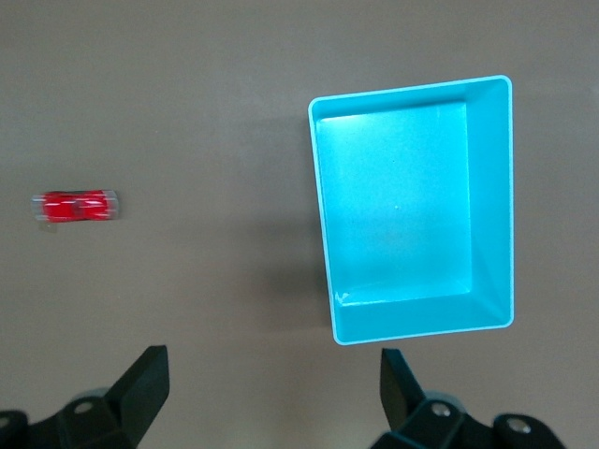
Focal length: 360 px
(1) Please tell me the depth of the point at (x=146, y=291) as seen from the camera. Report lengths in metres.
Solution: 0.576
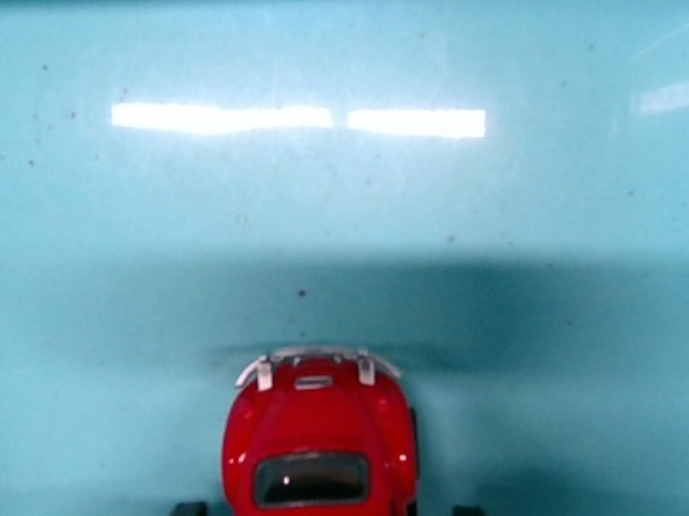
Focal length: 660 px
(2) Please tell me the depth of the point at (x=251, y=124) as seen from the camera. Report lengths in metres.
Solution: 0.161
